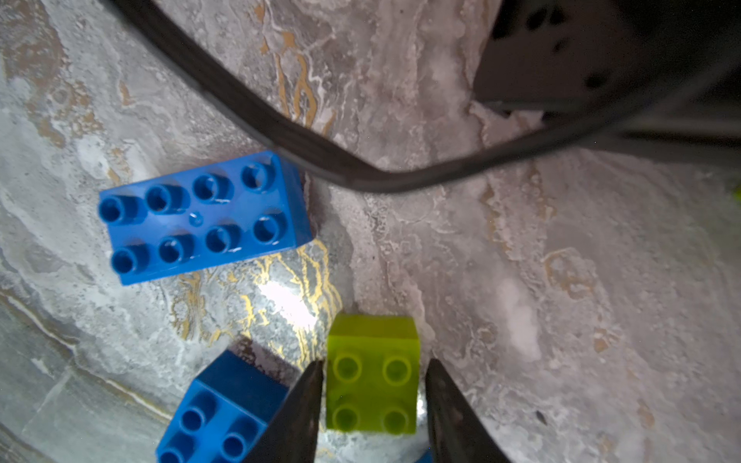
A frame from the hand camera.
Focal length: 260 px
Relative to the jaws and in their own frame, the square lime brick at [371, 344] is 0.000 metres left, 0.018 metres up and 0.003 metres back.
